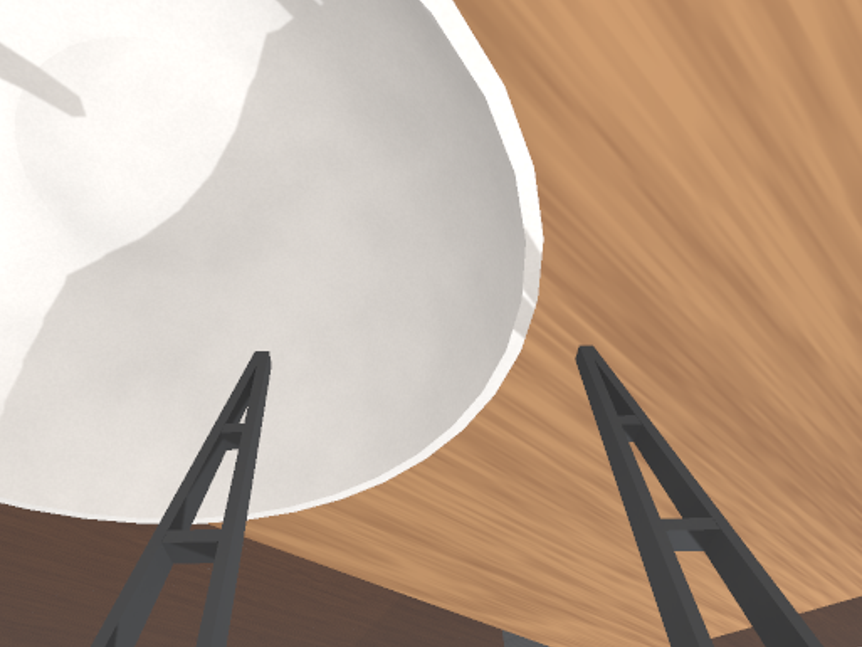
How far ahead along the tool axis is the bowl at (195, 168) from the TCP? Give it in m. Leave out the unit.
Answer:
0.039
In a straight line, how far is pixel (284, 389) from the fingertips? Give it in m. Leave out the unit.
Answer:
0.058
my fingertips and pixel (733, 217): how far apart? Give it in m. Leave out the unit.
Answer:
0.100
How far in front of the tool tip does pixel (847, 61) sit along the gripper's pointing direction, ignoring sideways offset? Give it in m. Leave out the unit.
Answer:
0.043
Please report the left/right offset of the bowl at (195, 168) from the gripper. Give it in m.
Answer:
0.055 to the left
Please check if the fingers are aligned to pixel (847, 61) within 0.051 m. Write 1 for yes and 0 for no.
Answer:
0
